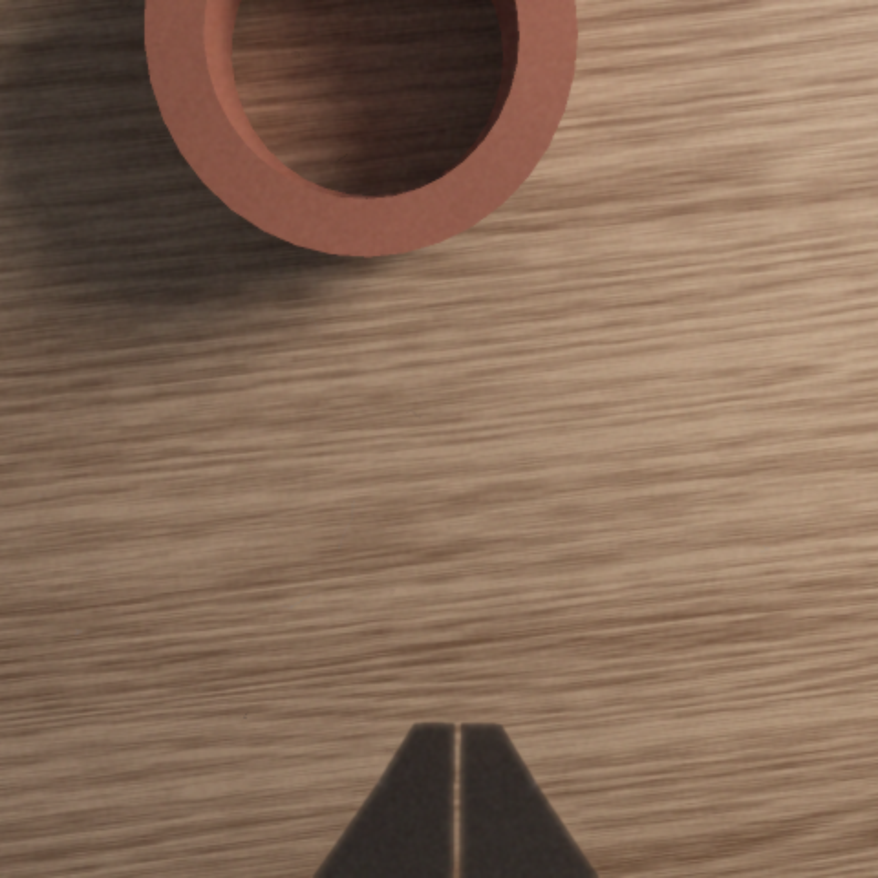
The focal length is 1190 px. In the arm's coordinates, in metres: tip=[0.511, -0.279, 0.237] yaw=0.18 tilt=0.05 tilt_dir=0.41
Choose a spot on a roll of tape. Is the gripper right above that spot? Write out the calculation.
Roll of tape: at (348, 224)
Spot straight below the gripper: (421, 384)
Gap right in the picture ≈ -0.019 m
Gap up in the picture ≈ 0.049 m
Picture right, in the arm's axes = (cos(yaw), sin(yaw)) = (cos(0.18), sin(0.18)) = (0.984, 0.179)
Picture up, in the arm's axes = (-sin(yaw), cos(yaw)) = (-0.179, 0.984)
Move = gap right × picture right + gap up × picture up = -0.019 × (0.984, 0.179) + 0.049 × (-0.179, 0.984) = (-0.027, 0.045) m
Target = tip + move = (0.511, -0.279) + (-0.027, 0.045) = (0.484, -0.234) m
Distance to move = √((-0.027)² + 0.045²) = 0.052 m
Lined up (within 0.02 m)? 0.052 ≥ 0.02, so no
